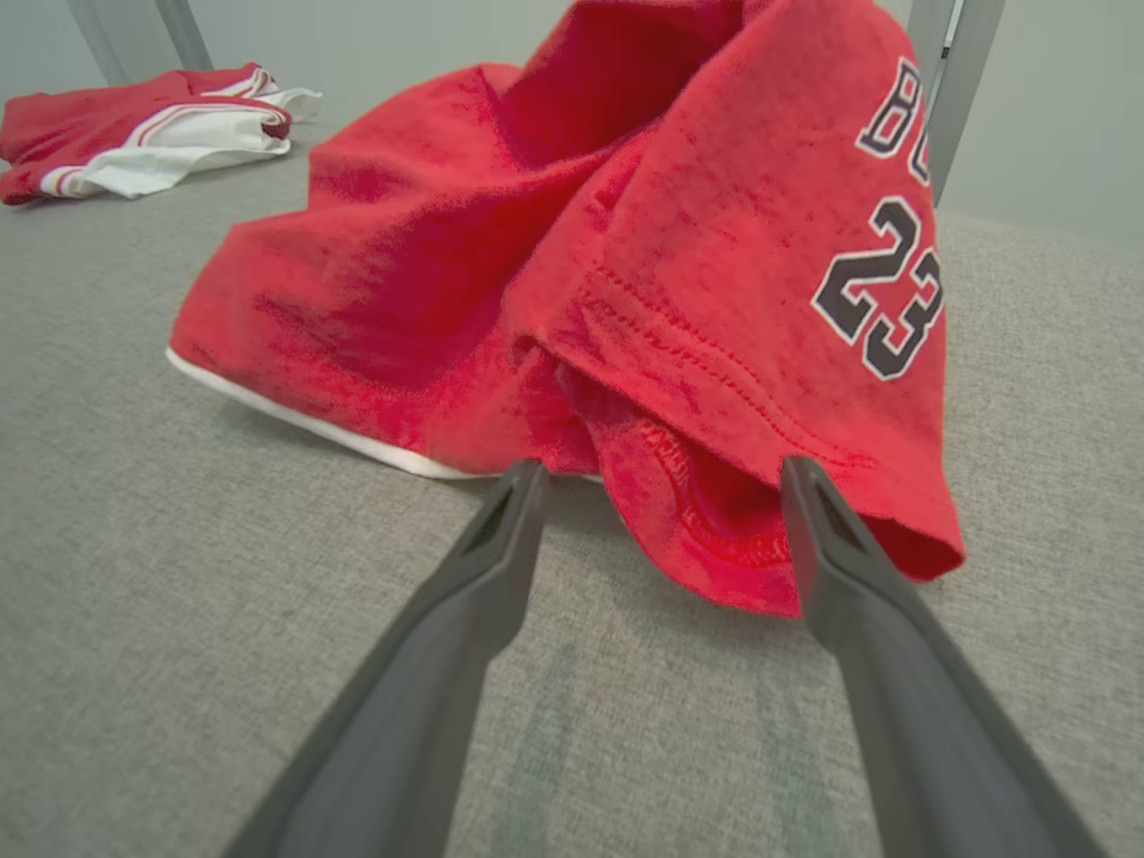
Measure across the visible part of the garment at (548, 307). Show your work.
Physical size ≈ 21.2 cm
Endpoints: (182, 307), (942, 307)
Size in pixels = 942 - 182 = 760 px
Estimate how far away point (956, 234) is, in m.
0.301
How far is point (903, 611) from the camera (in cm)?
7.4
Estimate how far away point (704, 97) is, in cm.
11.2
